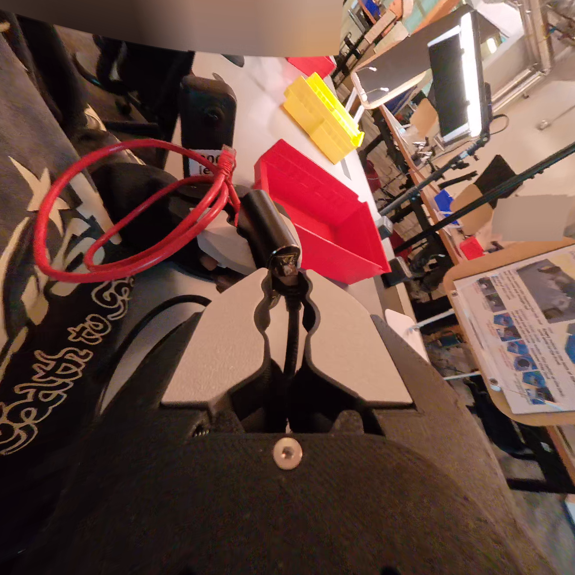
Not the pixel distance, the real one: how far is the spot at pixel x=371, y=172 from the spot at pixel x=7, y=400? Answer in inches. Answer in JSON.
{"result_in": 136.8}
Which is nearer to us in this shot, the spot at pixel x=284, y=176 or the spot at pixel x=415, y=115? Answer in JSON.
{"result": "spot at pixel x=284, y=176"}
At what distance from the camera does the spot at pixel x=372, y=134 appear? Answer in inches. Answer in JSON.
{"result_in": 185.7}
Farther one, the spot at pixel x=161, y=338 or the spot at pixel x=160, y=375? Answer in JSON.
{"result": "spot at pixel x=161, y=338"}
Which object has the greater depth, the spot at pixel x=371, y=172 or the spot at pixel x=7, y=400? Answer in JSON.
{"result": "spot at pixel x=371, y=172"}
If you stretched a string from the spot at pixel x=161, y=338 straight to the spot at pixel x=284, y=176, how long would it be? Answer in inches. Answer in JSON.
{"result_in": 16.2}
